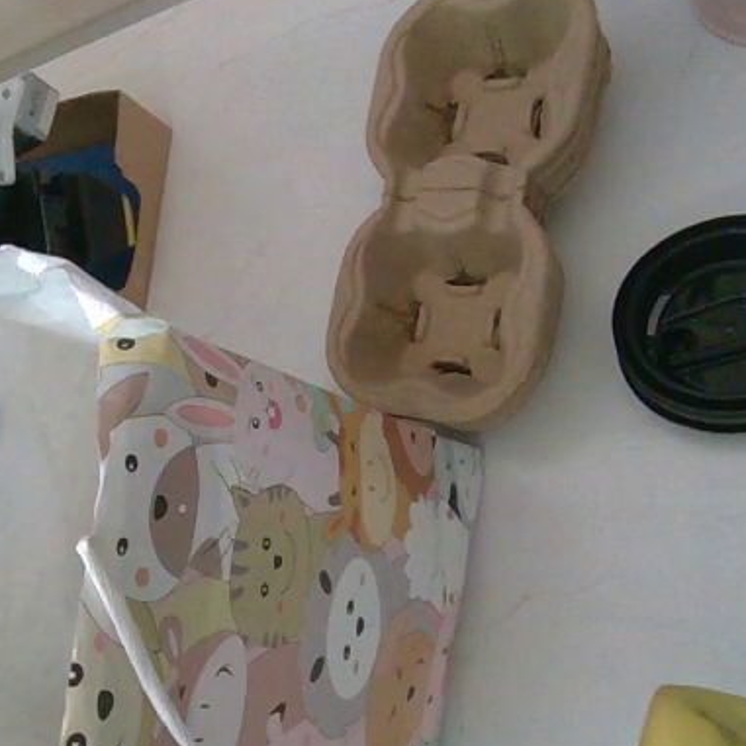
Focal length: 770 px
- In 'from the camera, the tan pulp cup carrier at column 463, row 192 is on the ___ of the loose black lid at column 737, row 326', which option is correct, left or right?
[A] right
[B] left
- [B]
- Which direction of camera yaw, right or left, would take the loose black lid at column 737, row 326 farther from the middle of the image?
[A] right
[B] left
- [B]
